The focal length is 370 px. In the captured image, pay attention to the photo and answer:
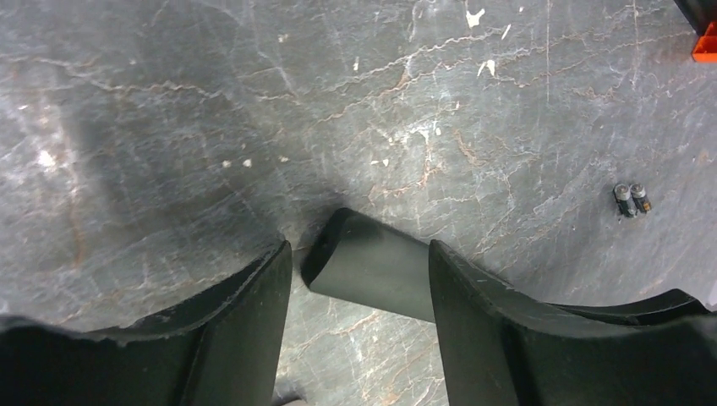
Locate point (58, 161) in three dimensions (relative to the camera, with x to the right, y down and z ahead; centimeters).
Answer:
(-8.8, -1.2, 10.4)

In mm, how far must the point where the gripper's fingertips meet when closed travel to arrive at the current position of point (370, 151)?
42

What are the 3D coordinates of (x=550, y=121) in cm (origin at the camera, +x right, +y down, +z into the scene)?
(11.1, -4.9, 21.6)

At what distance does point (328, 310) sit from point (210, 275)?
60 mm

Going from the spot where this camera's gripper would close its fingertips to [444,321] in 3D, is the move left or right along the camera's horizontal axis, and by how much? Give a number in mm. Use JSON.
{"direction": "right", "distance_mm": 28}

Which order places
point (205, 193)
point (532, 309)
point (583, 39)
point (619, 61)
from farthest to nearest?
point (619, 61)
point (583, 39)
point (205, 193)
point (532, 309)

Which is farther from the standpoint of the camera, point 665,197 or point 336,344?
point 665,197

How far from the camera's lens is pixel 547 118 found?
0.699ft

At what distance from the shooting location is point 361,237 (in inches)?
6.09

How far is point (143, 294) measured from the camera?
0.129m

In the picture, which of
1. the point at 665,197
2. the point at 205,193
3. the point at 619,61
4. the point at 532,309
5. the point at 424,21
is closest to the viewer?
the point at 532,309

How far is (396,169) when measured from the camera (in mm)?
168

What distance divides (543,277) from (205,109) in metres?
0.257

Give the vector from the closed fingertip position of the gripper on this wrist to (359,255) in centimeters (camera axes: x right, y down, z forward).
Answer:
(0.0, 0.3, 0.6)

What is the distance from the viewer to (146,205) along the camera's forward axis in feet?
0.393

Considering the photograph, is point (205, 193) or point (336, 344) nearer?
point (205, 193)

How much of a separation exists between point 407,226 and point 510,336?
0.118 meters

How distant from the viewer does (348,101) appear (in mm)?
145

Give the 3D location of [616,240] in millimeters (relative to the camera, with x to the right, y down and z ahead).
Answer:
(223, 32, 321)

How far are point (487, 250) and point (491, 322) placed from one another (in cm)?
15.9

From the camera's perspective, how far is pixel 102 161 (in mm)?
110

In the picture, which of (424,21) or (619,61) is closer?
(424,21)

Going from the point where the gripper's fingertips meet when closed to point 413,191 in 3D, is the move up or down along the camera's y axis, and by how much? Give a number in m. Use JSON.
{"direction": "up", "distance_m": 0.025}

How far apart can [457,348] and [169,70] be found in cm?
11.9

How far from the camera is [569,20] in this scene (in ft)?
0.641

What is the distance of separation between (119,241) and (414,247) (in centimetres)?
12.1

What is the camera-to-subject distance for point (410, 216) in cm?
18.3
